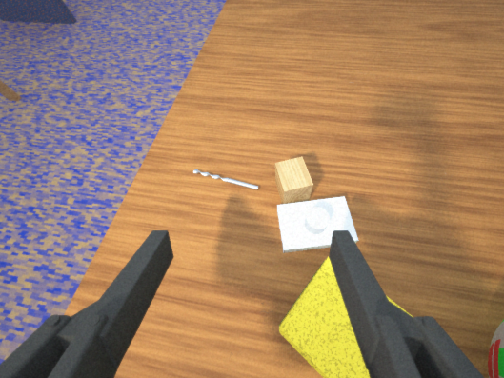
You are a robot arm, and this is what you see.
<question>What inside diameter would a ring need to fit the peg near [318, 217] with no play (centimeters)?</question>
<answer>1.8 centimetres.</answer>
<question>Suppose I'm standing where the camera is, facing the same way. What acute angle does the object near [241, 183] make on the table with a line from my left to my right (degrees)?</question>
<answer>19 degrees.</answer>
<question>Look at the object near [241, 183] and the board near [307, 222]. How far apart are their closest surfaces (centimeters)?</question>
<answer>2.7 centimetres.</answer>
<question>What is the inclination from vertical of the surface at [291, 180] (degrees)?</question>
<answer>90 degrees.</answer>
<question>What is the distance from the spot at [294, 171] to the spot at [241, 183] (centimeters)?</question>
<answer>5.9 centimetres.</answer>
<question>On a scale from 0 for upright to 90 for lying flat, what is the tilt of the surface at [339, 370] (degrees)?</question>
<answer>90 degrees.</answer>
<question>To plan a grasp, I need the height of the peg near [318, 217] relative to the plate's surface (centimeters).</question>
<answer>1.6 centimetres.</answer>
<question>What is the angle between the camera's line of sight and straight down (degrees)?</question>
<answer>27 degrees.</answer>
